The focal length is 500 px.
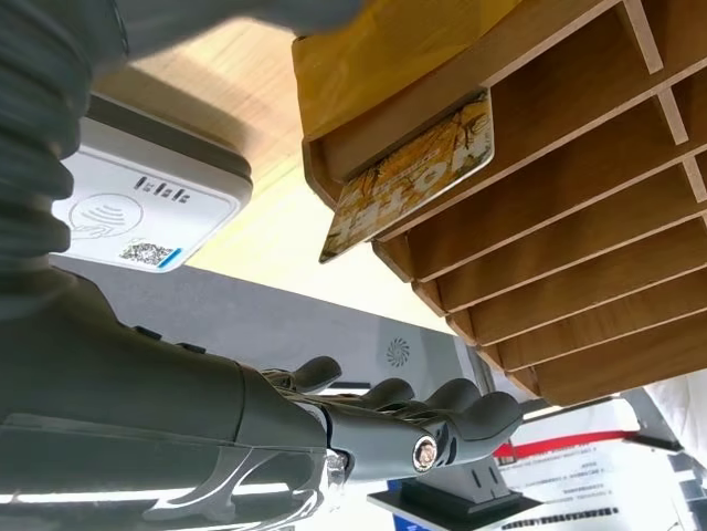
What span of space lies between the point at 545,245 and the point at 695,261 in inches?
2.11

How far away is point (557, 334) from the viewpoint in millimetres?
220

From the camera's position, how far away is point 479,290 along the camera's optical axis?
0.644 ft

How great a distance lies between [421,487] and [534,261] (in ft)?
4.530

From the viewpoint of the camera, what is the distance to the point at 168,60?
0.647ft

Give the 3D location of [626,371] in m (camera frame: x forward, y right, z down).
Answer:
(0.223, 0.129, 0.050)

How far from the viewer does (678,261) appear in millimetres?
173

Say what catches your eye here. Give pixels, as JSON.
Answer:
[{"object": "reader", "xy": [140, 205]}, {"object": "rack", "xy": [632, 220]}, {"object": "yellow key card", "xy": [412, 176]}]

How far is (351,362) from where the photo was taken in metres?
3.603

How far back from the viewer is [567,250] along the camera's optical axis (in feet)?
0.580

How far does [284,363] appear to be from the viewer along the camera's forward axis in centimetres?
328.8

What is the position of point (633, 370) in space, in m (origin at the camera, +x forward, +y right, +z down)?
(0.221, 0.132, 0.049)

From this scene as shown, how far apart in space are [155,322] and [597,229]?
2392 millimetres

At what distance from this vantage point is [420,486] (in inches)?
55.22
